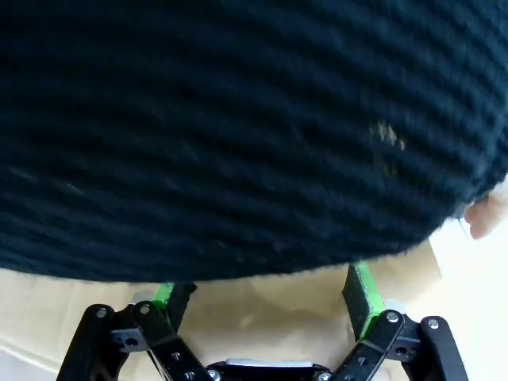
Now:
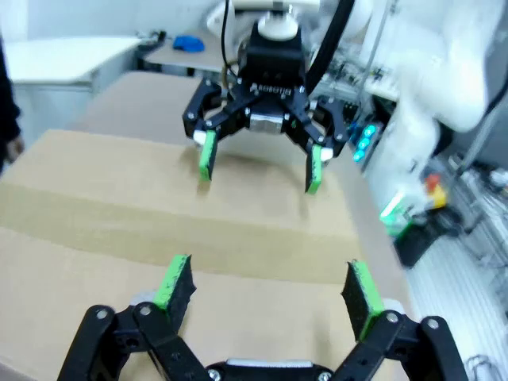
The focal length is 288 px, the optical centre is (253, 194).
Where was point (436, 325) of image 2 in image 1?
on the gripper
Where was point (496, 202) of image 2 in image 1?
out of view
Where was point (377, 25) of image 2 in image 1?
out of view
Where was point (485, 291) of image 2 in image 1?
out of view
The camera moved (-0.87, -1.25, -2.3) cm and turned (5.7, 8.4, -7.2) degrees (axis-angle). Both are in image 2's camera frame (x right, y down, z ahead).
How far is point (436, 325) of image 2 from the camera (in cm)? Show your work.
In image 1: it moves with the camera, so can't triangulate
Estimated depth ~ 8.2 cm
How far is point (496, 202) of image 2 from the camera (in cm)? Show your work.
In image 1: out of view, so can't triangulate
Estimated depth ~ 71.7 cm
